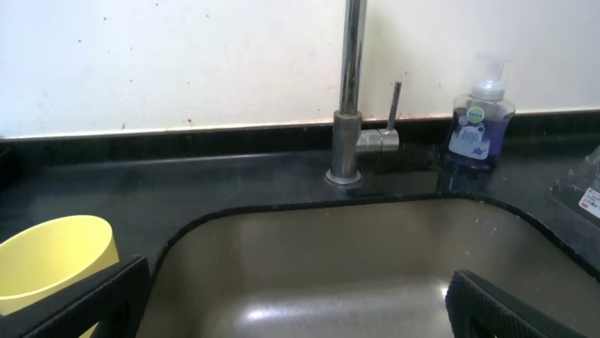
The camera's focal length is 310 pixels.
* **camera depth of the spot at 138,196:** 16.3 in.
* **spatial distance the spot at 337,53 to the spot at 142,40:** 10.8 in.
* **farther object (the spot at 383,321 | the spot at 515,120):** The spot at 515,120.
